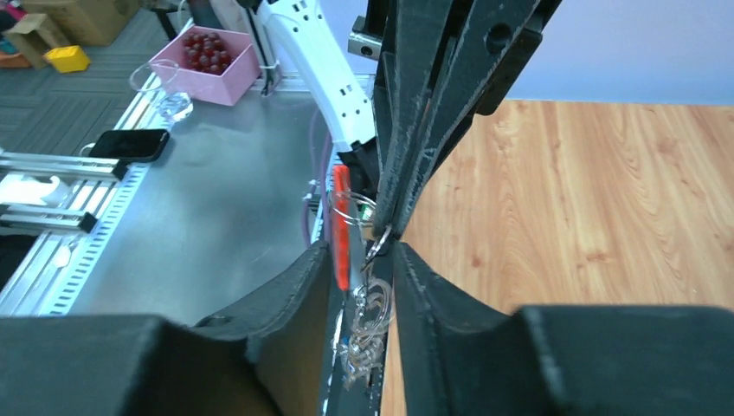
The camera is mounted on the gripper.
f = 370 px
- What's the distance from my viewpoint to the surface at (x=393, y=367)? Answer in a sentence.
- The depth is 0.465m.
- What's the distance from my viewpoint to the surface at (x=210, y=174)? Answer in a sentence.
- The depth is 0.665m.
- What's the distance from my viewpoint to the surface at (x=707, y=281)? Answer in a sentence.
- The depth is 0.490m.
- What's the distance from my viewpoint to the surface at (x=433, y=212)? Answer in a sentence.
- The depth is 0.584m.
